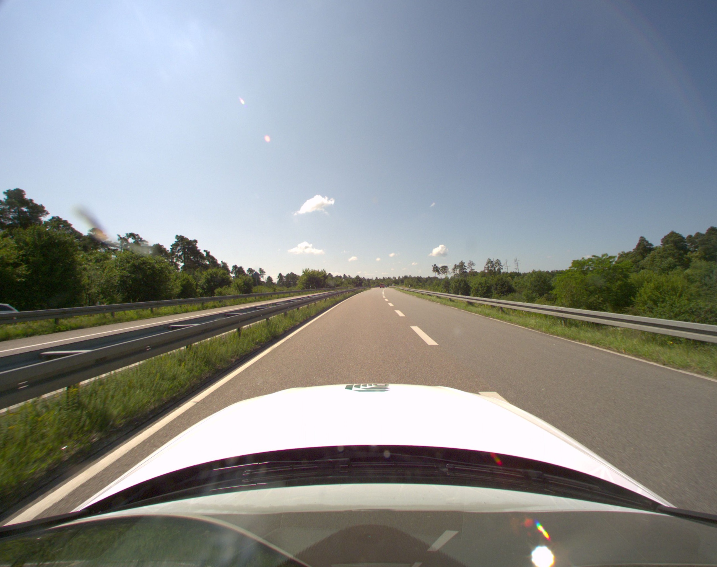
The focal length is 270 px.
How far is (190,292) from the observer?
50.0 metres

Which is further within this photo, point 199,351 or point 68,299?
point 68,299

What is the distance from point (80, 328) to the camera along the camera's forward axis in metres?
9.37

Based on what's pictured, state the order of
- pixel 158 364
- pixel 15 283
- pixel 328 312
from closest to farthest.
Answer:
pixel 158 364 < pixel 328 312 < pixel 15 283

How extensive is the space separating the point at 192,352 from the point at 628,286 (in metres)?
55.8

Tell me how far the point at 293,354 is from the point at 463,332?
532cm

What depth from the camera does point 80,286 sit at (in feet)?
87.0

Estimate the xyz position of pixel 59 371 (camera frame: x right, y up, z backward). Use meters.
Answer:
(-3.02, -0.88, -2.67)

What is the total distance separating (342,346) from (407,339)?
1.90 metres

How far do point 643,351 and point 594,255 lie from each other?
46.6m

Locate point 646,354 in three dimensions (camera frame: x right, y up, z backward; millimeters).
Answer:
(5683, -1438, -5393)

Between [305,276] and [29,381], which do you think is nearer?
[29,381]

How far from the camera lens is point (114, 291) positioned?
33597 mm

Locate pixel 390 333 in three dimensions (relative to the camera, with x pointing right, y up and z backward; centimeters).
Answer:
(83, -157, -825)

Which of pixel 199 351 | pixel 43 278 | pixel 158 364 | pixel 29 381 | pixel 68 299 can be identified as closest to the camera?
pixel 29 381

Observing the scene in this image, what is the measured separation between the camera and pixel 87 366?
291cm

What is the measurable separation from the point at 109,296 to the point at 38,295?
25.6ft

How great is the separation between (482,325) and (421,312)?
4805 millimetres

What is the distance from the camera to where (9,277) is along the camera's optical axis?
19.9 meters

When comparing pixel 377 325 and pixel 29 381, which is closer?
pixel 29 381

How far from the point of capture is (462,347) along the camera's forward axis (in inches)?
244

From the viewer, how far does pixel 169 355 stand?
180 inches

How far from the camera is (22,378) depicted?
7.67 feet
